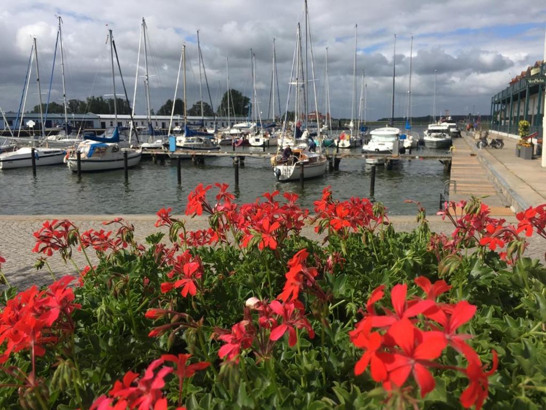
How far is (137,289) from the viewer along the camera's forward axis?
9.29 ft

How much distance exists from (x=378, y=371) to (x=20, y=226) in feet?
32.8

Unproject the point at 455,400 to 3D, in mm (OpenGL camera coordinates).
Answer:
(605, -649, -1442)

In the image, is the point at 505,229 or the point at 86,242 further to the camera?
the point at 86,242

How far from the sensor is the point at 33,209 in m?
19.7

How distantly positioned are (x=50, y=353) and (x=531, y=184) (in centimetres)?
1455

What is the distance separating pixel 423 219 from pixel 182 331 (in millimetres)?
1979

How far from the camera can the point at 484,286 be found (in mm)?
2738

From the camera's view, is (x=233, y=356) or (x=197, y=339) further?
(x=197, y=339)

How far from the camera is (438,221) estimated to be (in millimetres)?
9047

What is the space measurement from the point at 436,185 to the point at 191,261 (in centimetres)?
2651

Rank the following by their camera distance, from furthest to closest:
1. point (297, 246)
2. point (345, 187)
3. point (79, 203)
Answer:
1. point (345, 187)
2. point (79, 203)
3. point (297, 246)

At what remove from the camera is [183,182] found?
28812 millimetres

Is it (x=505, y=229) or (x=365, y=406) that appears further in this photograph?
(x=505, y=229)

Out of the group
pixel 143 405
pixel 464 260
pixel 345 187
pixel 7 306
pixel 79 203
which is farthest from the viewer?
pixel 345 187

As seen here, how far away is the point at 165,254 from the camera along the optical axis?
10.9ft

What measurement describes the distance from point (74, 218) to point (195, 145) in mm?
34428

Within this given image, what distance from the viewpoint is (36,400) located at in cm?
163

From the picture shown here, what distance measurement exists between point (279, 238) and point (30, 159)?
37.1 m

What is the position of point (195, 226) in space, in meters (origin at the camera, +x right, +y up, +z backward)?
(-1.56, -0.42, -8.73)

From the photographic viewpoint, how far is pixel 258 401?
5.17 feet

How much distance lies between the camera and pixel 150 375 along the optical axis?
3.77 feet

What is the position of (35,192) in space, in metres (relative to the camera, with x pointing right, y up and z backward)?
(-13.16, 0.67, -24.11)
